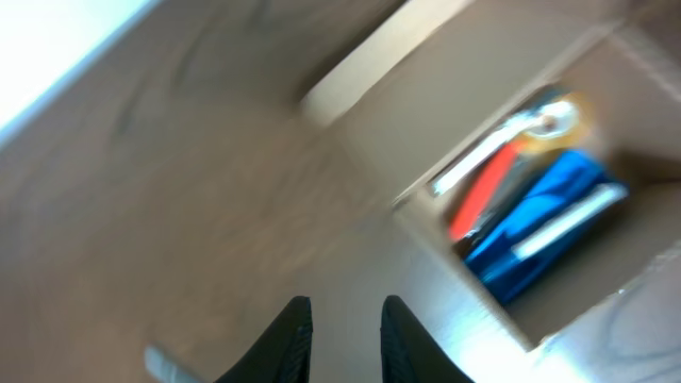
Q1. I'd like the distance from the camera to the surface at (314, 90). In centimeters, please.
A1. about 32.7 centimeters

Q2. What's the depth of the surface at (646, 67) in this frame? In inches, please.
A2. about 8.9 inches

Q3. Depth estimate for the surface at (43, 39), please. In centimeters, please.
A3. about 38.8 centimeters

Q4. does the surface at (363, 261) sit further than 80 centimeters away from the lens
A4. no

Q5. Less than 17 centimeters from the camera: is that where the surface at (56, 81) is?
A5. no

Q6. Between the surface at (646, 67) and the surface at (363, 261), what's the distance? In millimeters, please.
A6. about 267 millimeters

